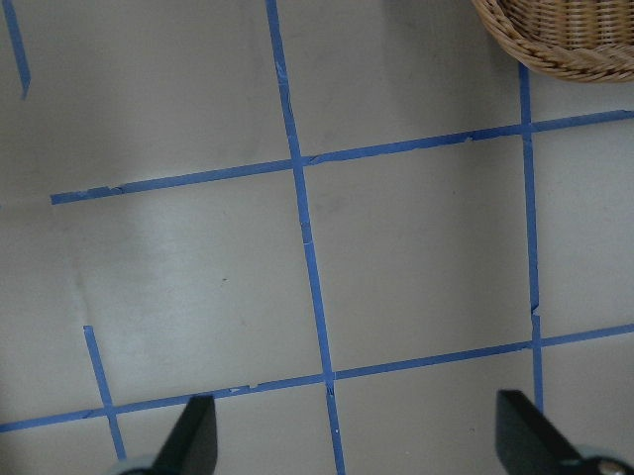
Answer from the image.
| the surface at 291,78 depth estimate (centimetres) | 44.6 |
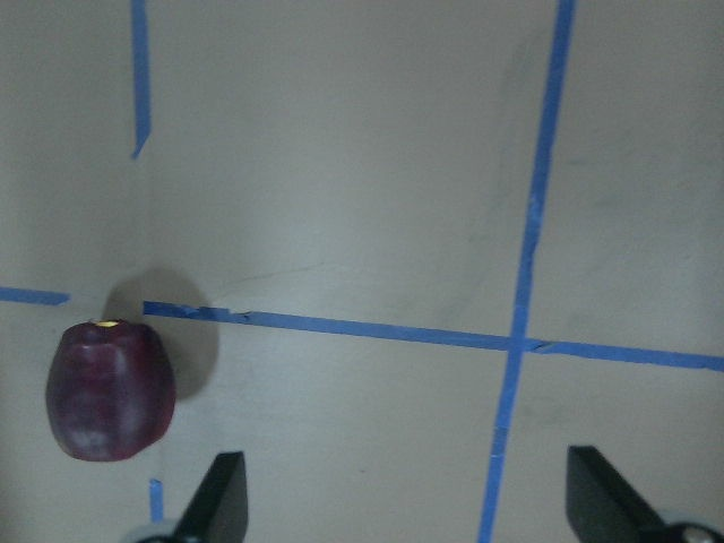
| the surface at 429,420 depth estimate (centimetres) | 36.1 |
